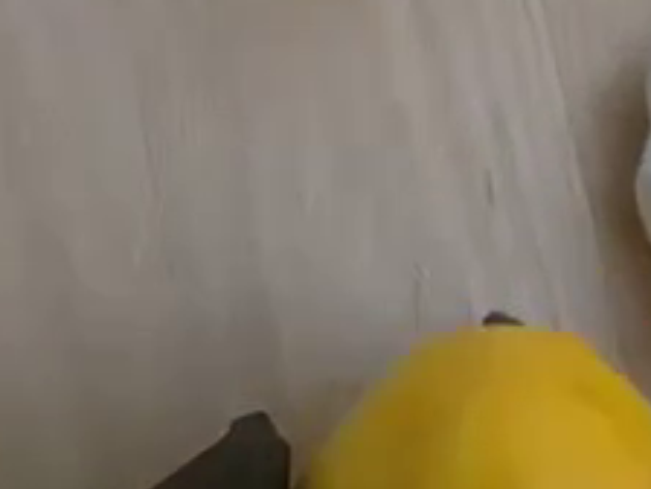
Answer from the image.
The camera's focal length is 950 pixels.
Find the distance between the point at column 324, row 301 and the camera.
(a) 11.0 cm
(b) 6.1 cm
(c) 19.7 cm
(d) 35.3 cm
(a)

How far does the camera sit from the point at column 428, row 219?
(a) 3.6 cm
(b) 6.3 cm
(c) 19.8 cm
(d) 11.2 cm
(d)

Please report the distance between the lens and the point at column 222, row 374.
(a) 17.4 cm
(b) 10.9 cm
(b)

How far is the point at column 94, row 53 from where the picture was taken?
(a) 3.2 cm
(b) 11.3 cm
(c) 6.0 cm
(b)

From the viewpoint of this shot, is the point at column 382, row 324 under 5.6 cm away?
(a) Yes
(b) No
(b)

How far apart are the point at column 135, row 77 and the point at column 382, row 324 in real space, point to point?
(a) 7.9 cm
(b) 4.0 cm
(b)

